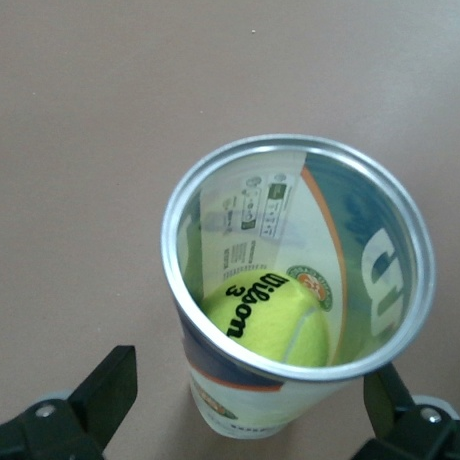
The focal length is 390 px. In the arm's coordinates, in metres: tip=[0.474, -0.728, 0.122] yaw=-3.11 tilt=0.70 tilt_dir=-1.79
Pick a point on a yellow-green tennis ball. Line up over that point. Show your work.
Yellow-green tennis ball: at (270, 321)
Spot straight below the gripper: (250, 370)
Error right in the picture ~ 0.008 m
Error up in the picture ~ 0.018 m
Picture right, in the arm's axes = (cos(yaw), sin(yaw)) = (cos(-3.11), sin(-3.11)) = (-1.000, -0.032)
Picture up, in the arm's axes = (-sin(yaw), cos(yaw)) = (0.032, -1.000)
Move = error right * picture right + error up * picture up = 0.008 * (-1.000, -0.032) + 0.018 * (0.032, -1.000) = (-0.007, -0.018) m
Target = tip + move = (0.474, -0.728) + (-0.007, -0.018) = (0.467, -0.746) m
Distance to move = sqrt((-0.007)**2 + (-0.018)**2) = 0.019 m
Lined up before the move (within 0.02 m)? 0.019 < 0.02, so yes
